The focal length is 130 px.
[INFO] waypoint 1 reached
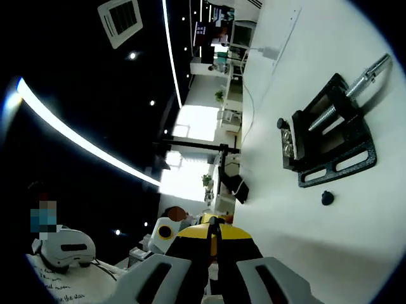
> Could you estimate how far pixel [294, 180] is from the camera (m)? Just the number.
0.221
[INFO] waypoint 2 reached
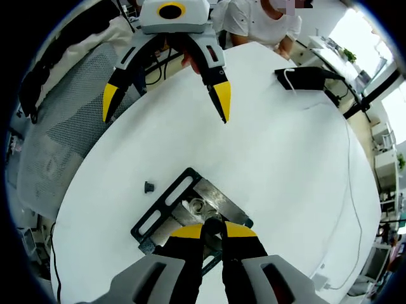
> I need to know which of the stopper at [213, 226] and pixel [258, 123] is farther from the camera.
pixel [258, 123]
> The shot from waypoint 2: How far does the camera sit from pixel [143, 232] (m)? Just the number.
0.172
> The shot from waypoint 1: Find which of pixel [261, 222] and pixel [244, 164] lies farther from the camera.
pixel [244, 164]
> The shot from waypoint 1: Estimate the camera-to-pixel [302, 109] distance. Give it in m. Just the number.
0.211
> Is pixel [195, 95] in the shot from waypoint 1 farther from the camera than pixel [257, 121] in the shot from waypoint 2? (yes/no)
yes
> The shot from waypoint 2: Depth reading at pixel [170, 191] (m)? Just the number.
0.191
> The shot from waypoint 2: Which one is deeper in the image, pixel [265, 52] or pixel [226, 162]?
pixel [265, 52]
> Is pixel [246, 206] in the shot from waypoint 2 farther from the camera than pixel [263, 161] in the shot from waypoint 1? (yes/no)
no
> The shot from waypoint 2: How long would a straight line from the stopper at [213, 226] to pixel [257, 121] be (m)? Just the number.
0.205
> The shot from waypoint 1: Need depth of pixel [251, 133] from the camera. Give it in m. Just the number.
0.604
